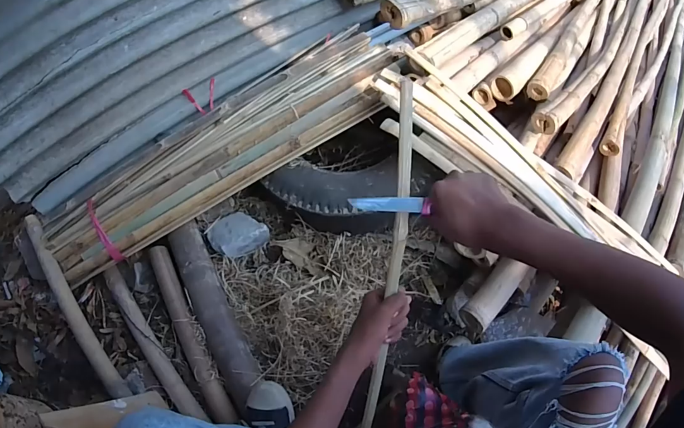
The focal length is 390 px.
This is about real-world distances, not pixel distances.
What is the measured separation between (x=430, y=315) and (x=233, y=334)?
46.8 centimetres

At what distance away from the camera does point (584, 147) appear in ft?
2.885

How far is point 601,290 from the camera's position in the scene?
0.314 m

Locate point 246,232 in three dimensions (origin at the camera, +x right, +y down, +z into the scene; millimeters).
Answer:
(-231, 45, 924)

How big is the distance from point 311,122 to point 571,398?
2.440ft

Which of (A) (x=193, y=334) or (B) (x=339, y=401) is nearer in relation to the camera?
(B) (x=339, y=401)

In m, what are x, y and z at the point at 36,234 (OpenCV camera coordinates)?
(-0.736, 0.065, 0.727)

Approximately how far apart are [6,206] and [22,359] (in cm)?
50.8

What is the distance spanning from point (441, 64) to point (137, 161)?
0.773 metres

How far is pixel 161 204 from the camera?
797mm

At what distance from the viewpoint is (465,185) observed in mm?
428

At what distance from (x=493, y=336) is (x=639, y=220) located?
1.738 feet

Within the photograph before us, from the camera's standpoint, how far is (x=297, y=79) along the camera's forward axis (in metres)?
0.905

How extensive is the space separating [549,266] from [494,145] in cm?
47.4

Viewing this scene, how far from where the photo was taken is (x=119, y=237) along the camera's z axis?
781 millimetres

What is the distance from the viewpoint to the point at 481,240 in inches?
15.95

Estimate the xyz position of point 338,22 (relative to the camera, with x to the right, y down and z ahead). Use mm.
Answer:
(-2, -581, 1083)

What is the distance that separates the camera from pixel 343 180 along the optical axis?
864 mm

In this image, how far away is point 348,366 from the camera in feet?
1.479
